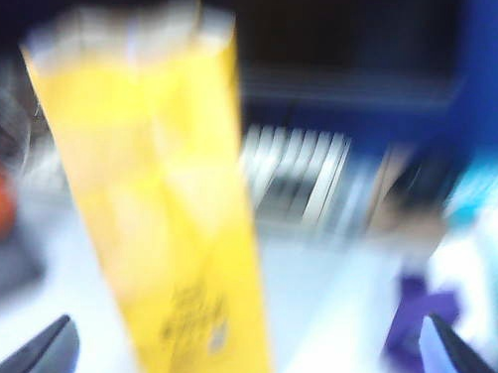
camera depth of the bag at <173, 207> ... 0.27 metres.
the bag at <173, 207> L/R of the gripper ... Left.
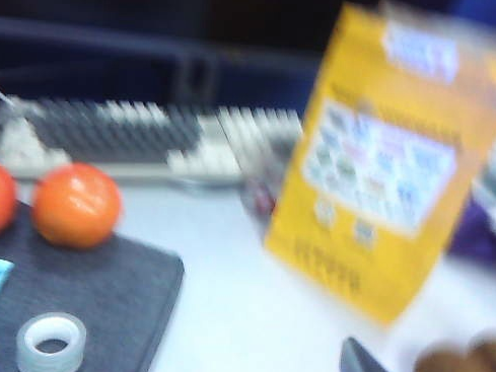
camera depth of the bag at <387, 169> ... 0.40 metres.
the bag L/R of the gripper ... Right.
